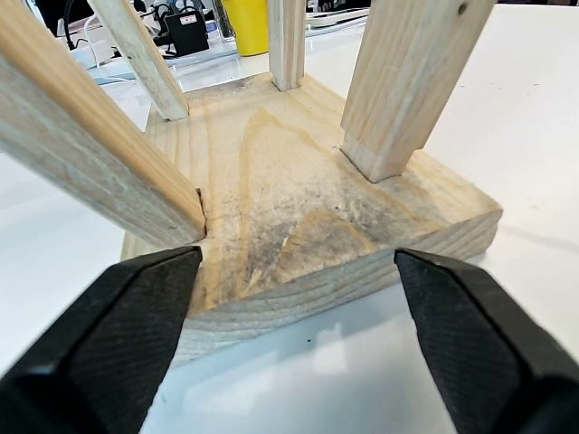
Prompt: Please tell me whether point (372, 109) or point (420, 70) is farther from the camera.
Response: point (372, 109)

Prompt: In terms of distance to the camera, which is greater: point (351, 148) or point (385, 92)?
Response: point (351, 148)

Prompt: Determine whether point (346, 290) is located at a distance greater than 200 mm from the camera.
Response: nope

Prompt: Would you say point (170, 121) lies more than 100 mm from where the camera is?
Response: yep

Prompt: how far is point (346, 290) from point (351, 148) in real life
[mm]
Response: 75

